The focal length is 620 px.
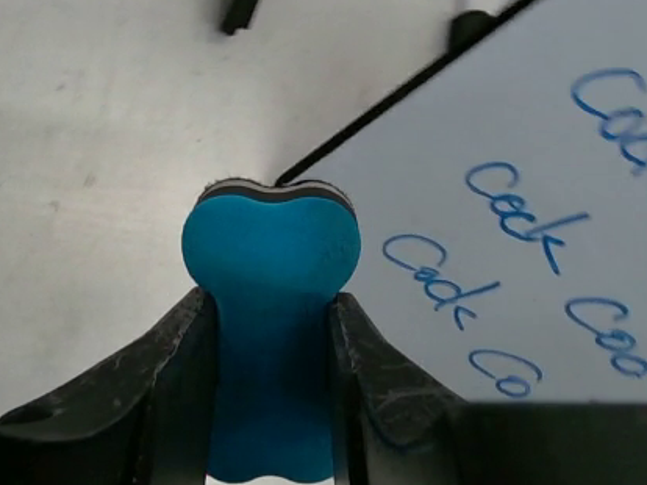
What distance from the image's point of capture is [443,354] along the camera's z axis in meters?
0.31

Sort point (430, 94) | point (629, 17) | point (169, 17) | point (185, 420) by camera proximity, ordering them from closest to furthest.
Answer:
point (185, 420) < point (629, 17) < point (430, 94) < point (169, 17)

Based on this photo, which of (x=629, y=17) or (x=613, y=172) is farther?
(x=613, y=172)

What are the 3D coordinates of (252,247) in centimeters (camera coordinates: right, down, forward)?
(-1.5, 0.1, 13.1)

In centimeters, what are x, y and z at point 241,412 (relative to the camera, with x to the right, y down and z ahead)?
(-1.9, 3.9, 14.2)

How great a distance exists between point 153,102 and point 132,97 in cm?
1.1

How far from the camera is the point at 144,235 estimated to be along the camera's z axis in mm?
293

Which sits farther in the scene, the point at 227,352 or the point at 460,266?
the point at 460,266

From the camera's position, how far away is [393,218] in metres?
0.30

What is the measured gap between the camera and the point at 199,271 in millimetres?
133

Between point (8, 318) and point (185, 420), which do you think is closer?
point (185, 420)

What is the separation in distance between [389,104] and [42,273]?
174 mm

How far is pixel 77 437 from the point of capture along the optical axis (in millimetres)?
62

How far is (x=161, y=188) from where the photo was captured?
299 mm

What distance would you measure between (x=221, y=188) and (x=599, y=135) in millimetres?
171

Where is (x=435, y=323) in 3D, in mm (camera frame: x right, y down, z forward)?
(55, 40, 307)

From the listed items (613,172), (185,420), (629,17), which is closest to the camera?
(185,420)

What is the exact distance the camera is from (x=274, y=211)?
5.12 inches

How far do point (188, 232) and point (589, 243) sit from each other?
7.48 inches

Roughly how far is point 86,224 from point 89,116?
2.03 inches

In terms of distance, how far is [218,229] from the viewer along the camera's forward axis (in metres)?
0.13

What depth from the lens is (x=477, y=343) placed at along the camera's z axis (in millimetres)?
302

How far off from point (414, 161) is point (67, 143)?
161mm
